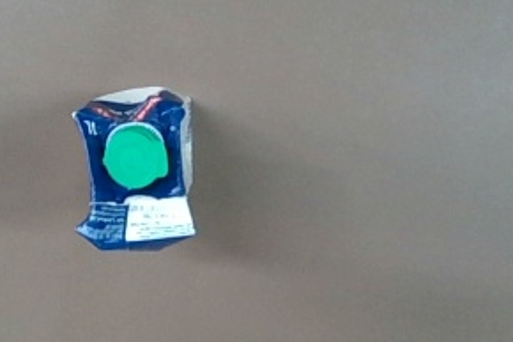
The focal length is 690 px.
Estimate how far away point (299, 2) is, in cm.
53.0
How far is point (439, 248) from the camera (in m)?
0.560
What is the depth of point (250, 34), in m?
0.535
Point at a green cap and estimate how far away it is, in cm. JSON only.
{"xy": [135, 158], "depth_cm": 35.2}
